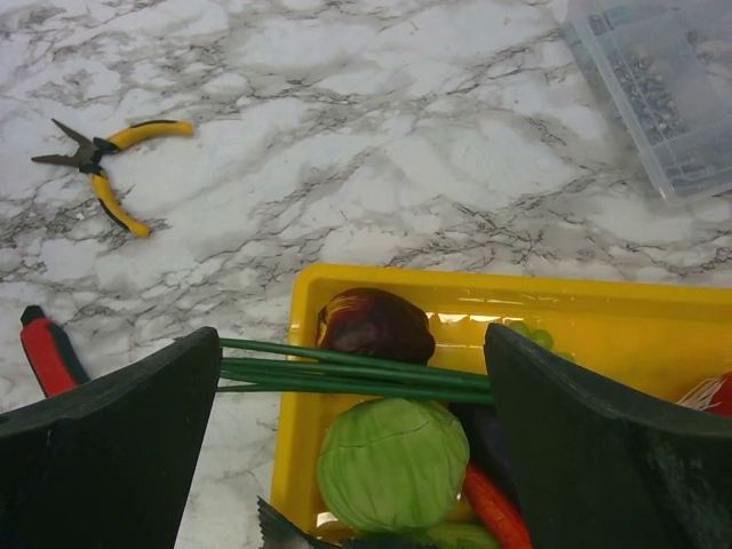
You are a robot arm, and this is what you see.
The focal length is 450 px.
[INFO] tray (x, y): <458, 292>
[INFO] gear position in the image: Gear not found.
